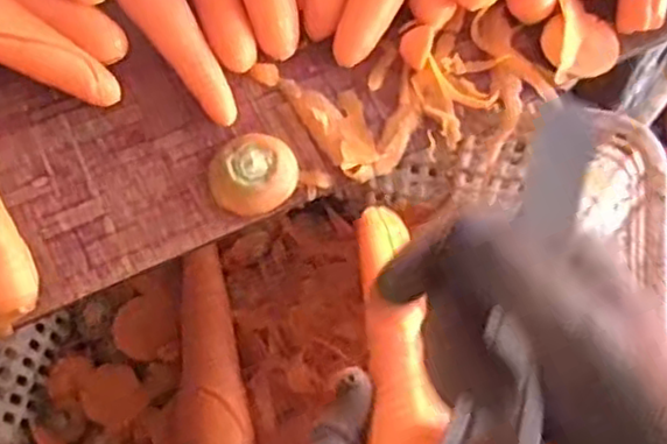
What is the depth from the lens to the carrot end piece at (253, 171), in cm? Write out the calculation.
Edges: (207, 175), (300, 175)
Actual span across the view ≈ 5.9 cm
Apparent span = 300 - 207 = 93 px
Focal length ≈ 770 px
Distance from the camera = focal length * actual span / apparent span = 770 * 5.9 / 93 = 48.8 cm
